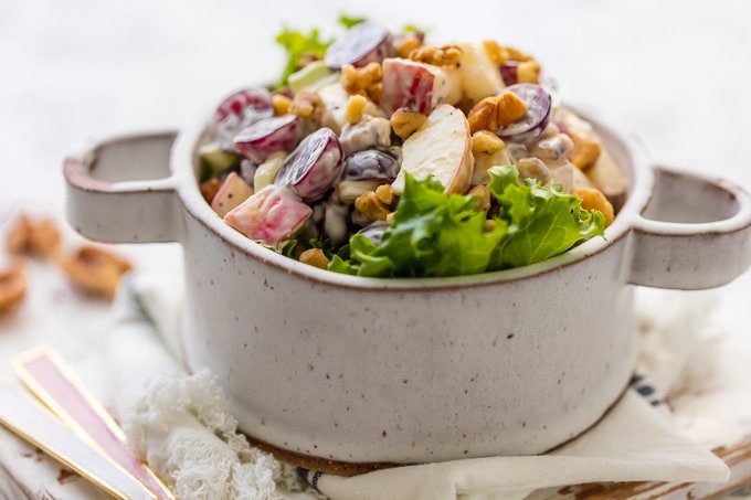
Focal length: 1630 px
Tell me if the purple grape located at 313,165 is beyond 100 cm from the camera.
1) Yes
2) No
2) No
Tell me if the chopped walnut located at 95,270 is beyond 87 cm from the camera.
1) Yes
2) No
2) No
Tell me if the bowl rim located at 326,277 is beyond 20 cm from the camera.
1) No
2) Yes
2) Yes
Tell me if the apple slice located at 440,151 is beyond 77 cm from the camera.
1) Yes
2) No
2) No
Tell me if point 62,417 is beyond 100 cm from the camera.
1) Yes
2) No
2) No
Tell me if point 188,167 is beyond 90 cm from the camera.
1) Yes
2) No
2) No
